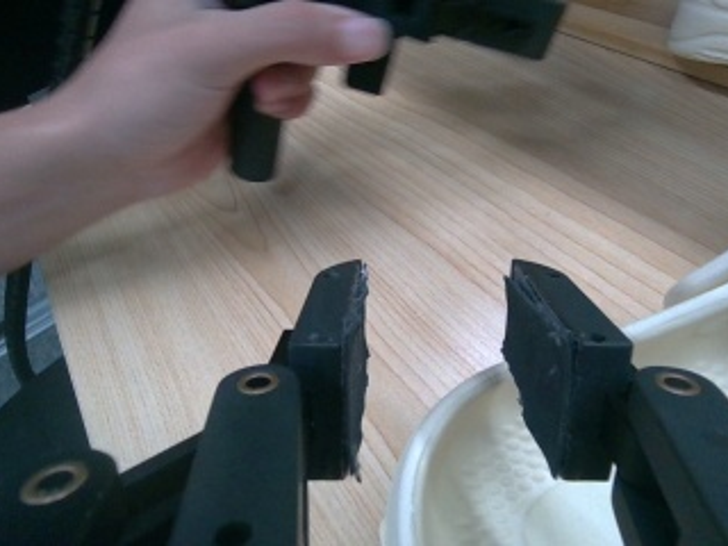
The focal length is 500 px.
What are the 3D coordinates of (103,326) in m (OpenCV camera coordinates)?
(-0.121, 0.025, 0.237)

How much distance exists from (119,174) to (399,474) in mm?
163

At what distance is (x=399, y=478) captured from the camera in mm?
112

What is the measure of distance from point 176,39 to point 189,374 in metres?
0.127

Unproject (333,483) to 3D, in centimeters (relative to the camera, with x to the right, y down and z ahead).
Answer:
(-1.0, 7.0, 16.5)

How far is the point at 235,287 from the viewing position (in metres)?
0.232

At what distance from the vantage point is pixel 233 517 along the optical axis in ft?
0.165

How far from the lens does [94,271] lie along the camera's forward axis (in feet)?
0.865

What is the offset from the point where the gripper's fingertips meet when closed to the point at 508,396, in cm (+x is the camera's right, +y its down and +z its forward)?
(2.0, 2.5, 1.0)

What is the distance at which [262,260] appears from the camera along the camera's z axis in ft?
0.781

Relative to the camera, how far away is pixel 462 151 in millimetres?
253

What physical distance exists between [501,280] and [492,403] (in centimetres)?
8.6

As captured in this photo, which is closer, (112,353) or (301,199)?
(112,353)

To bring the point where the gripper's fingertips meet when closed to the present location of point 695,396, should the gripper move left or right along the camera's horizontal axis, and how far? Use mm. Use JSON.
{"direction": "right", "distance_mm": 29}

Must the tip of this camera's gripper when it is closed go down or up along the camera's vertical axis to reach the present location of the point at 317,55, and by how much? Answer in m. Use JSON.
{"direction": "up", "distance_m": 0.083}

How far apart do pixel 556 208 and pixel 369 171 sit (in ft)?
0.320

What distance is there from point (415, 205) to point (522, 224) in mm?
52

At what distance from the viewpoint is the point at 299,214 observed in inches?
9.95

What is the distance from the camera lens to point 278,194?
266mm

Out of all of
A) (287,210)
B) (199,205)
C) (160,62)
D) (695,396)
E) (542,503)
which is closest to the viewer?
(695,396)

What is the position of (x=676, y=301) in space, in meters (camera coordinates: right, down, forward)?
(0.075, 0.007, 0.113)

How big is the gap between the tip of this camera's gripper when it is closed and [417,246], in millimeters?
110

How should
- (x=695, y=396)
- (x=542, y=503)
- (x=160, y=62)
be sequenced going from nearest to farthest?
(x=695, y=396), (x=542, y=503), (x=160, y=62)

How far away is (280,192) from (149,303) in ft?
0.282

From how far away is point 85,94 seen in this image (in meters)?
0.188

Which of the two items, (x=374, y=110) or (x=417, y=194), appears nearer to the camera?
(x=417, y=194)

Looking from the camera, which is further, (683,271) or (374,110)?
(374,110)
